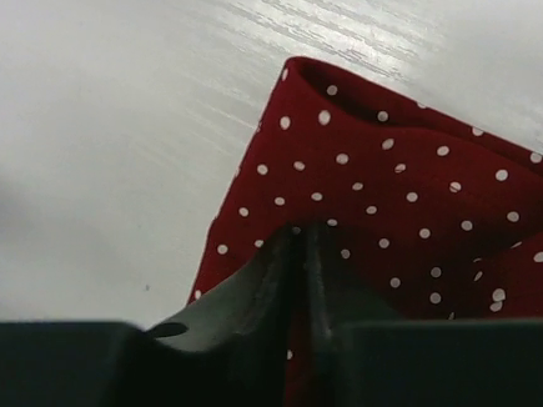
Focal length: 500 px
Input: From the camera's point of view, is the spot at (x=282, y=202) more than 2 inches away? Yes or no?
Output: yes
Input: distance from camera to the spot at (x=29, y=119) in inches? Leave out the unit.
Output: 7.2
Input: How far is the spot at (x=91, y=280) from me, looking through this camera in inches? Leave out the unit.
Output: 7.4
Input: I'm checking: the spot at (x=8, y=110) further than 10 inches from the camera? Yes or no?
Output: no
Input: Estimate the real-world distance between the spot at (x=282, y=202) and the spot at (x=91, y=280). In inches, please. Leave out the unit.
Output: 3.5
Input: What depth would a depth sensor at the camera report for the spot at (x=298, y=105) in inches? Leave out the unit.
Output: 5.2
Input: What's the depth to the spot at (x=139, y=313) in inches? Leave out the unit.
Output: 7.2
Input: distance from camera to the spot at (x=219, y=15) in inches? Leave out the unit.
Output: 5.9
